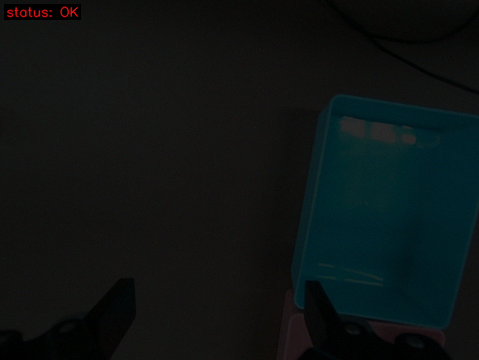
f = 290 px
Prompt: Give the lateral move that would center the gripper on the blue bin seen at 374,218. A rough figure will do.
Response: 26 cm to the right

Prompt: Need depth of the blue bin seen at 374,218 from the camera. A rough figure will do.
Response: approximately 53 cm

